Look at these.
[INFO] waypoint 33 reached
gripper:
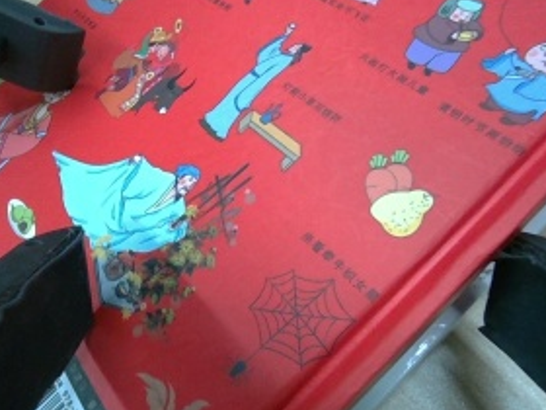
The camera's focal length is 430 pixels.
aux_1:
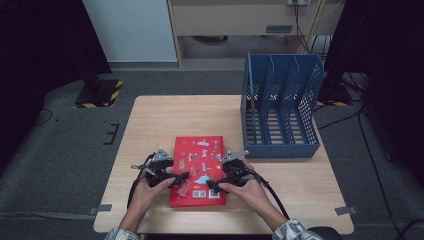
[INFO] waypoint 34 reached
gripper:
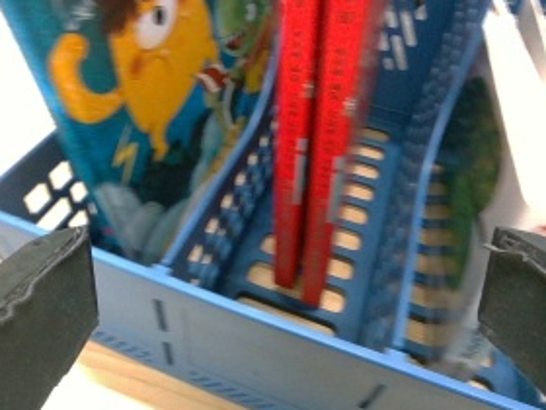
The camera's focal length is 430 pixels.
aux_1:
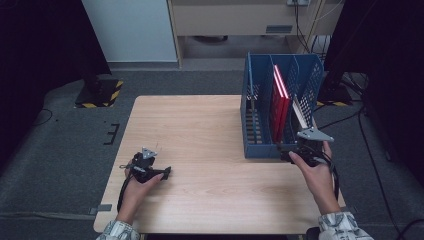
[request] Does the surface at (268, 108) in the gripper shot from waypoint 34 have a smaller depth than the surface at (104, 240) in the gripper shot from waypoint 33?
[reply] no
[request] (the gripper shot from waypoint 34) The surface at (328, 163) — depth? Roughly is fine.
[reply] 16 cm
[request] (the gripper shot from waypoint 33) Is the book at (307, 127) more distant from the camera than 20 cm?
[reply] no
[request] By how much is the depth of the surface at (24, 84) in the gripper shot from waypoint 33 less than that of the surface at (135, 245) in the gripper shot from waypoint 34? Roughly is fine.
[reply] 8 cm
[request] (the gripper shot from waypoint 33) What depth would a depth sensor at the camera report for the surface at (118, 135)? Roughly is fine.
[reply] 13 cm
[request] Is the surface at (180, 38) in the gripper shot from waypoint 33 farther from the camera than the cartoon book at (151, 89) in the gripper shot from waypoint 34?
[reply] no
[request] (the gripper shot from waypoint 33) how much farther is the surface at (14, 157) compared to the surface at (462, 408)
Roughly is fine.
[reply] 3 cm
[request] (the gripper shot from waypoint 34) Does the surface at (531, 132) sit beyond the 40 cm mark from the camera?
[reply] no
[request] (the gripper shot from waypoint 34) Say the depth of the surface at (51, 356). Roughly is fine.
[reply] 7 cm
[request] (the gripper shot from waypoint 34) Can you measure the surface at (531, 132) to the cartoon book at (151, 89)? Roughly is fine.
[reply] 16 cm
